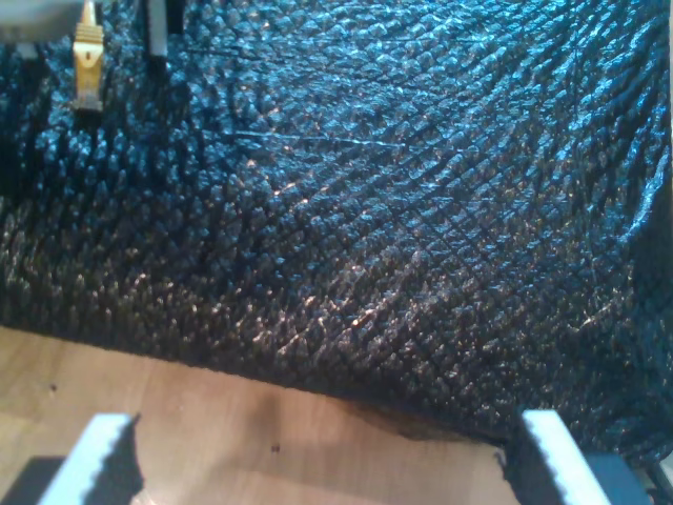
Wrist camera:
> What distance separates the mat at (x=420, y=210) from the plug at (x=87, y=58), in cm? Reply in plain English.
I get 15.4 centimeters.
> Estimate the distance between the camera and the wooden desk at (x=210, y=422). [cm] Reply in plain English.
Estimated at 32.4 centimeters.
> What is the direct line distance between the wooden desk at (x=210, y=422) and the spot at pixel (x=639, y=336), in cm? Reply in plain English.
Estimated: 20.3 centimeters.
